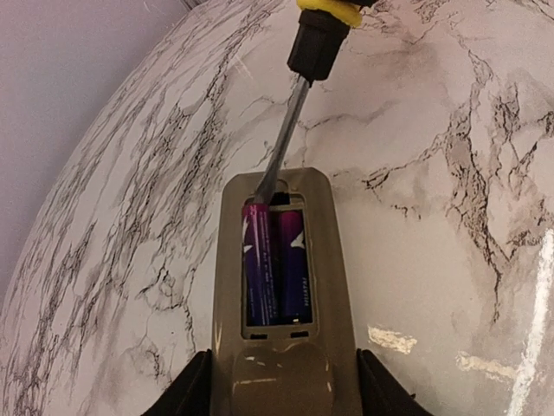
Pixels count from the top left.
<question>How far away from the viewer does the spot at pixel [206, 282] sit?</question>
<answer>150 mm or so.</answer>
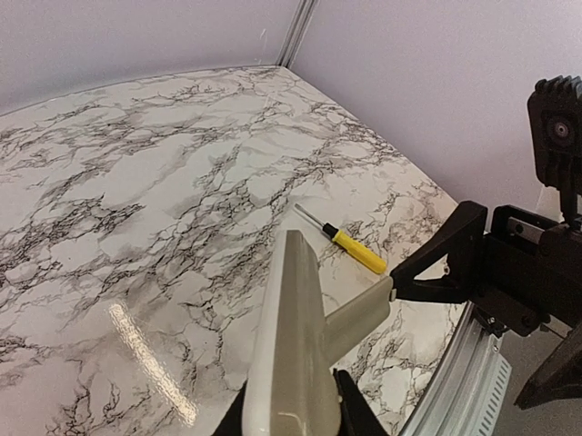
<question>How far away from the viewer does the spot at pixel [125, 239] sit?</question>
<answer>300 mm or so.</answer>
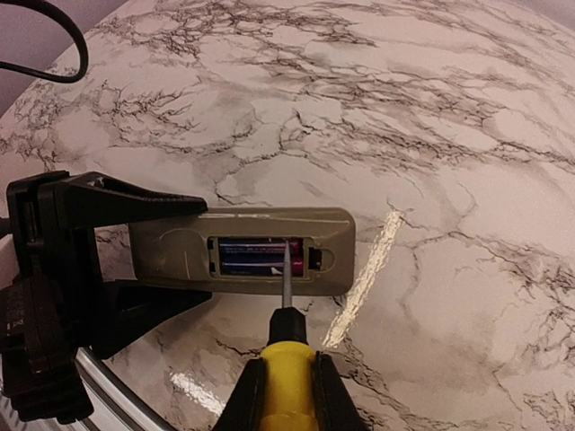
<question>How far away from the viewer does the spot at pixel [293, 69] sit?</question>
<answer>287 mm or so.</answer>
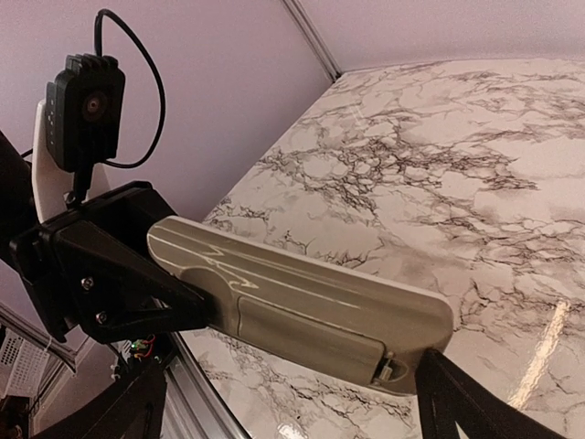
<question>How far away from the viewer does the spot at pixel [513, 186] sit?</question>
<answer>288 mm or so.</answer>
